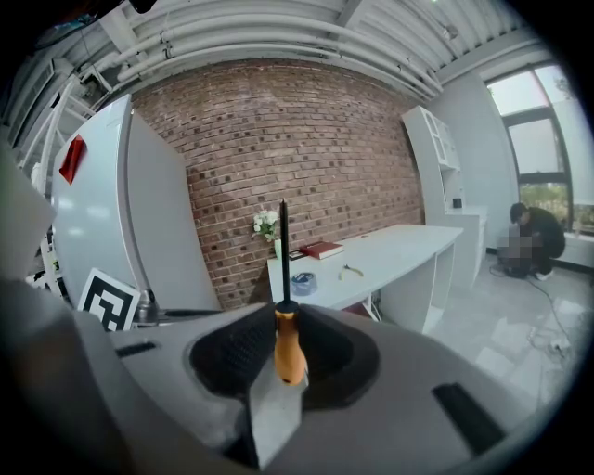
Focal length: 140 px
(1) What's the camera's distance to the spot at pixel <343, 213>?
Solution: Approximately 101.7 centimeters.
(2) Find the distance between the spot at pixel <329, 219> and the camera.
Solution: 99.2 centimeters or so.
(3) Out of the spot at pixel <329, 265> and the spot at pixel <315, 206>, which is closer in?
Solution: Looks like the spot at pixel <329, 265>.
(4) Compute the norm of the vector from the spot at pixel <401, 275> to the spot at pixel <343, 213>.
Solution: The distance is about 67.7 centimeters.
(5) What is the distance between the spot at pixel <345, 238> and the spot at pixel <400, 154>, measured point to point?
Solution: Close to 114.6 centimeters.
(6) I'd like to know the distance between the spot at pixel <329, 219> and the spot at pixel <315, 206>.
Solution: Approximately 14.2 centimeters.
